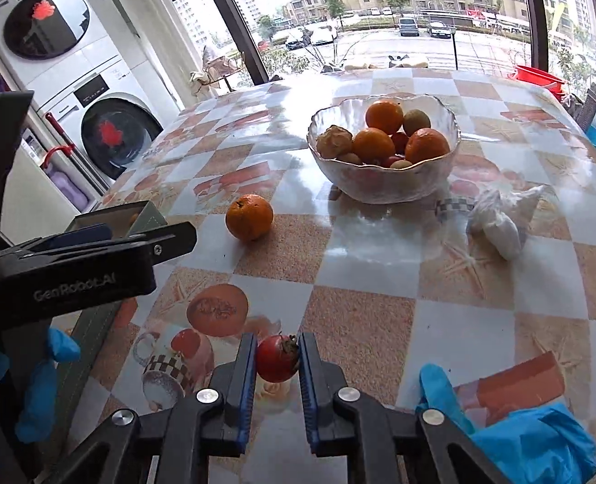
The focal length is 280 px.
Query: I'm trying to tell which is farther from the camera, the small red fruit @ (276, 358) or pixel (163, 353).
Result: pixel (163, 353)
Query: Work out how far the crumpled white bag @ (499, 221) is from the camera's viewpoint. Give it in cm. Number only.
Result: 14
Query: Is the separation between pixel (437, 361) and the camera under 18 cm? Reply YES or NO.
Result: YES
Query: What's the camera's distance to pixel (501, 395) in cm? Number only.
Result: 10
